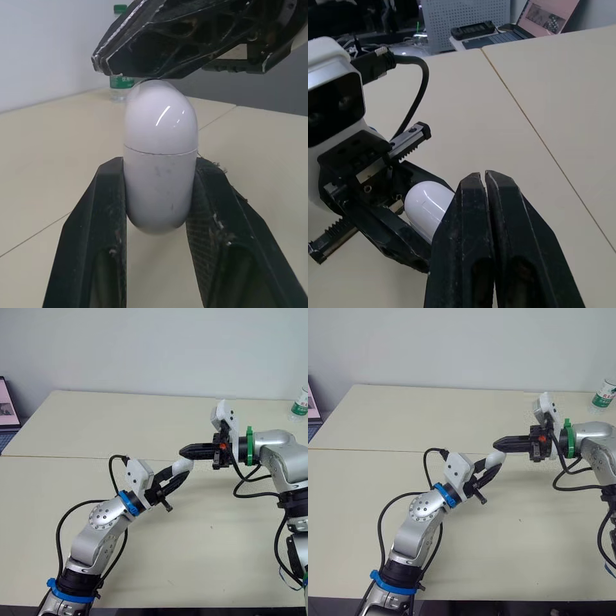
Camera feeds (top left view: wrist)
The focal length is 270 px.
need width of the earbud case at (x=159, y=149)
2.0cm
Tell me the actual length of the earbud case at (x=159, y=149).
4.4cm
